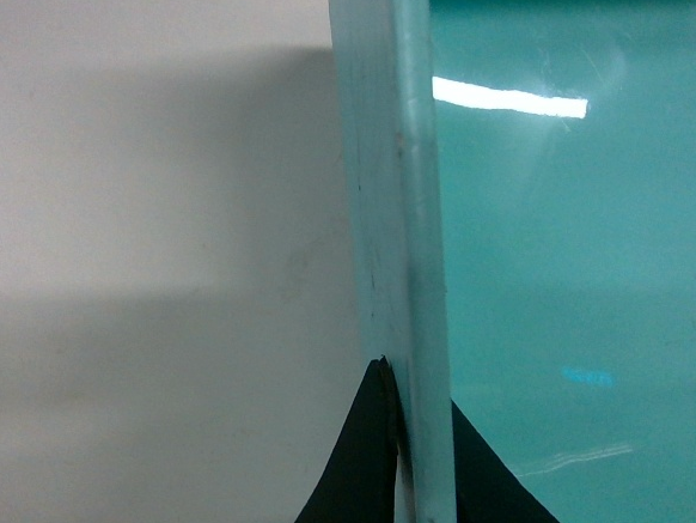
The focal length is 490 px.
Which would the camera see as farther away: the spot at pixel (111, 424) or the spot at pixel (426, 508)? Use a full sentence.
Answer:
Between the spot at pixel (111, 424) and the spot at pixel (426, 508), the greater distance from the camera belongs to the spot at pixel (111, 424).
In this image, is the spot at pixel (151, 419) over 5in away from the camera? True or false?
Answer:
true
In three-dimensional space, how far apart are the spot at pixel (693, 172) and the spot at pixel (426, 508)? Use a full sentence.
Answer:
The segment joining the spot at pixel (693, 172) and the spot at pixel (426, 508) has a length of 6.2in.
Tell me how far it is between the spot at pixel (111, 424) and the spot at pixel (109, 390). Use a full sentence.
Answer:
The distance separating the spot at pixel (111, 424) and the spot at pixel (109, 390) is roughly 0.5in.
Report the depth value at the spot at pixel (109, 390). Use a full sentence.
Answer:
The range from the camera to the spot at pixel (109, 390) is 6.5in.
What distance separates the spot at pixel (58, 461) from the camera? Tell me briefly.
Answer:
The spot at pixel (58, 461) sits 6.4in from the camera.
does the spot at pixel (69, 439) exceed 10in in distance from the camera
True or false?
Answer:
false
